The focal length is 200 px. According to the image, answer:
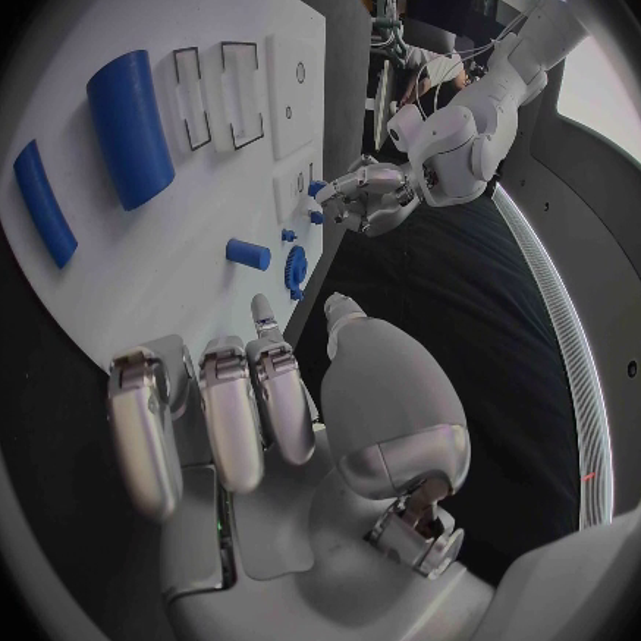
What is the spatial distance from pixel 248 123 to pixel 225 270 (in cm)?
10.5

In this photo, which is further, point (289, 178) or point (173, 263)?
point (289, 178)

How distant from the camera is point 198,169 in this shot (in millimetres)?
109

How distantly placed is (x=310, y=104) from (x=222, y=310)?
0.236 m

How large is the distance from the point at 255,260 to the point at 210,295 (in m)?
0.048

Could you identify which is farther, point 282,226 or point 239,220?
point 282,226

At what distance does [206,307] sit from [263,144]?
13.5 centimetres

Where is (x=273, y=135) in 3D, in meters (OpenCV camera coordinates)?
(-0.049, -0.152, 0.167)

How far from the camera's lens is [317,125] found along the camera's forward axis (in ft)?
0.820

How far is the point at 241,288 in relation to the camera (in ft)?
0.642

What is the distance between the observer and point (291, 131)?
0.183 metres

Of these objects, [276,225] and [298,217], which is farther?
[298,217]

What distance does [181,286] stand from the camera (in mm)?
121

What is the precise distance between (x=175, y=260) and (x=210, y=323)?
2.30 inches

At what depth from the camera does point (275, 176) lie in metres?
0.194

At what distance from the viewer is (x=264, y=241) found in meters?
0.219

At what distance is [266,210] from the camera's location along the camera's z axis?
7.96 inches

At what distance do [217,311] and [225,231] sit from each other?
0.189 feet

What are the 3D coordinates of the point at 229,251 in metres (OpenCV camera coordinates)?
(-0.076, -0.046, 0.152)

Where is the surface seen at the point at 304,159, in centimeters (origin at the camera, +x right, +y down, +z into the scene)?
(-2.4, -18.1, 24.1)

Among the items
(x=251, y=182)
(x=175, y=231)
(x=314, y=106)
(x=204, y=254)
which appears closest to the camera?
(x=175, y=231)

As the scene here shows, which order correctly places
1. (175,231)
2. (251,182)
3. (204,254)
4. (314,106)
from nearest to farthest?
(175,231)
(204,254)
(251,182)
(314,106)

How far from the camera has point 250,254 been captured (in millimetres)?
147
